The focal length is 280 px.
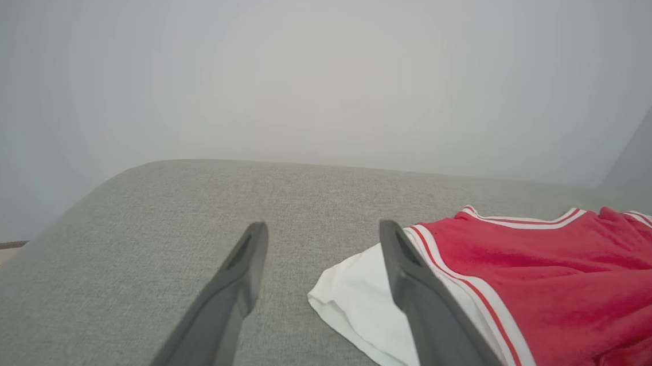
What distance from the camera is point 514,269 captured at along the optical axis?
227mm

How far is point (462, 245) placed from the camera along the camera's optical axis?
0.255 m

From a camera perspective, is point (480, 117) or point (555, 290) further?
point (480, 117)

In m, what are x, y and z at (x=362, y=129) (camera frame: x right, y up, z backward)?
(0.074, 0.111, -0.582)

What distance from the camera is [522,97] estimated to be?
54.5 centimetres

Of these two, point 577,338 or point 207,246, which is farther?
point 207,246

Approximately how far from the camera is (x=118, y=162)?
0.634m

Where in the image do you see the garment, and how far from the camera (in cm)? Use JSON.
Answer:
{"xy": [564, 282], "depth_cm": 20.3}

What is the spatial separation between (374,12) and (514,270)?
0.439 m

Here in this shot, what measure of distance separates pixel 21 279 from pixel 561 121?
2.812 ft

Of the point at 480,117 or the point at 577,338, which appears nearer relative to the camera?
the point at 577,338

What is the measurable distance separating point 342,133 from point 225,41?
0.895 ft

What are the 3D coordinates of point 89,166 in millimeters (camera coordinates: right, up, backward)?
(-547, 38, -639)

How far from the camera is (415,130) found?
58.3 cm

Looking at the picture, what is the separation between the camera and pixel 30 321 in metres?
0.199

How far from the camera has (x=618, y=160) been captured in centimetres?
62.1

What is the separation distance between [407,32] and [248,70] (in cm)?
29.3

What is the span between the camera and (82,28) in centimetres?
48.3
